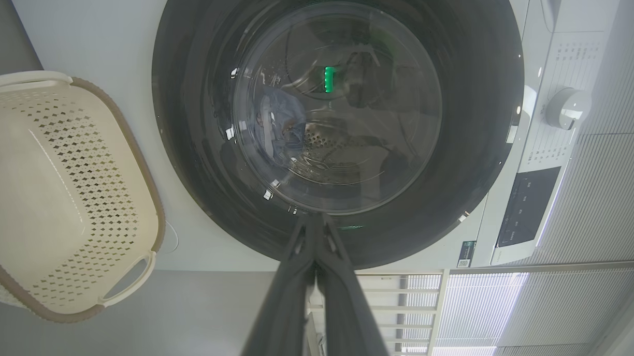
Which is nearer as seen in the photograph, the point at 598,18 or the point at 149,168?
the point at 598,18

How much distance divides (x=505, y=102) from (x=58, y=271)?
69.5cm

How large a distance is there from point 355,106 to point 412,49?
0.101m

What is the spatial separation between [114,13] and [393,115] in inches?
16.05

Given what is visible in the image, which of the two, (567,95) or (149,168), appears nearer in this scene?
(567,95)

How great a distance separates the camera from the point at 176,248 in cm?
52.2

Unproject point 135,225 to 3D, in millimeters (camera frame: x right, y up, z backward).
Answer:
(-329, -86, -457)

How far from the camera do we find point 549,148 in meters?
0.366

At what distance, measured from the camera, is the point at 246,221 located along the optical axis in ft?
1.349

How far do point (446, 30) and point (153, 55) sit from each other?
1.193 ft

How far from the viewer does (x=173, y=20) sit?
0.310 m

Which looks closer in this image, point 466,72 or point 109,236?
point 466,72

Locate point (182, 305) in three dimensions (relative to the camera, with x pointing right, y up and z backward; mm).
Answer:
(-380, -360, -695)

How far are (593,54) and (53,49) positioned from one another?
2.500 feet

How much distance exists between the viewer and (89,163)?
42.7 cm

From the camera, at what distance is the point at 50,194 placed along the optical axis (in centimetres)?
40.8

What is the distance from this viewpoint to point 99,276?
0.379 meters

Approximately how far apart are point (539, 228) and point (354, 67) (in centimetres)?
44.0

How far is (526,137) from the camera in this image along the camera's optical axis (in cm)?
35.7

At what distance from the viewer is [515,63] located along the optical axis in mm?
281

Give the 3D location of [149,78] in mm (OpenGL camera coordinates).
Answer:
(-244, 145, -377)
